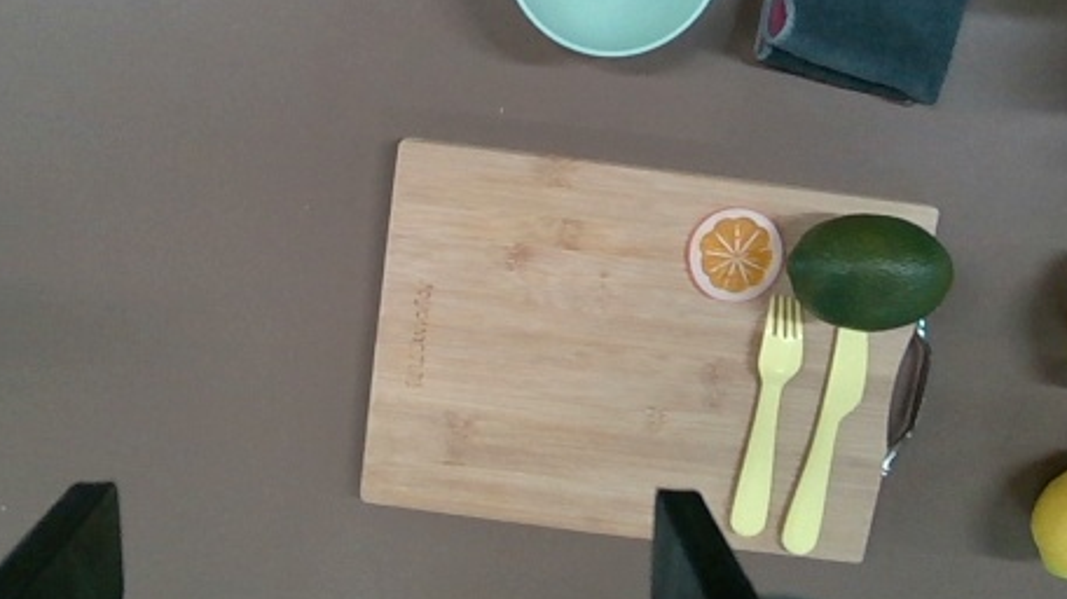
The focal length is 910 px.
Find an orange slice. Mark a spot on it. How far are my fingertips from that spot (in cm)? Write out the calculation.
Where the fingertips would meet: pixel (395, 511), depth: about 16.4 cm
Orange slice: pixel (738, 242), depth: about 54.5 cm
Ahead = object depth - fingertip depth = 54.5 - 16.4 = 38.1 cm
Right of the fingertips: about 18.1 cm
Down from the fingertips: about -2.3 cm
Distance = sqrt(ahead^2 + right^2 + down^2) = sqrt(38.1^2 + 18.1^2 + (-2.3)^2) = 42.2 cm
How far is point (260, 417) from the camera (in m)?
0.591
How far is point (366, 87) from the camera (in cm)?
55.6
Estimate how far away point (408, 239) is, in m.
0.556
